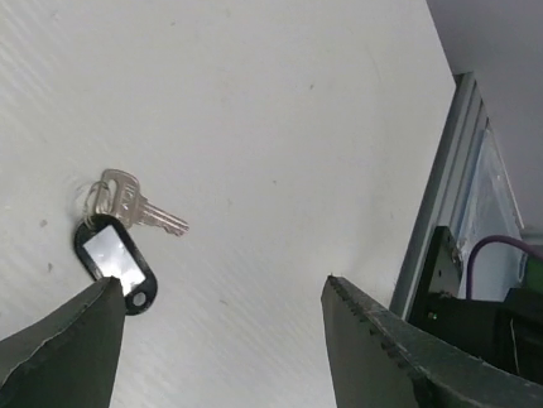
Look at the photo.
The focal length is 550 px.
**Question:** How far is the black tag from the end effector fingertips, in cm? If something is missing from the image, reply 'skip'.
**Answer:** About 8.6 centimetres

